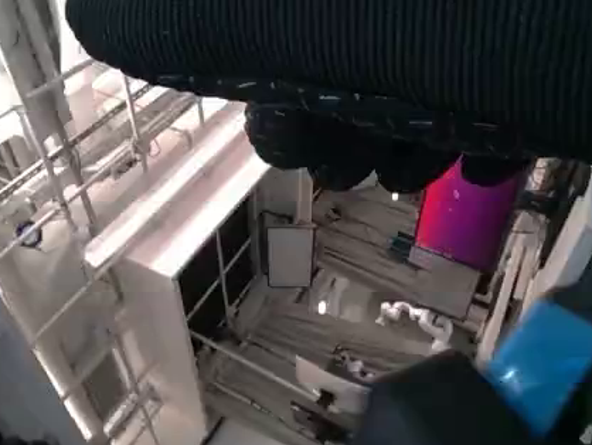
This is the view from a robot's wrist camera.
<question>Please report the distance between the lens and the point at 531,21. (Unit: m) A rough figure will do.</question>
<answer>0.06 m</answer>
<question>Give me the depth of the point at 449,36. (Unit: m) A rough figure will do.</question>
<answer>0.07 m</answer>
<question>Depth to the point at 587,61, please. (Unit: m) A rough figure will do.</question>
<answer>0.06 m</answer>
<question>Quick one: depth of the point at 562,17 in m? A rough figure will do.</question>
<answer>0.06 m</answer>
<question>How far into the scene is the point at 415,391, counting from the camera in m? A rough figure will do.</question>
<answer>0.18 m</answer>
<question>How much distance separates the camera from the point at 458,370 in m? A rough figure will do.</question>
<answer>0.19 m</answer>
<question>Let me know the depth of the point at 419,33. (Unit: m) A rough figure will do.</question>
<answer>0.07 m</answer>
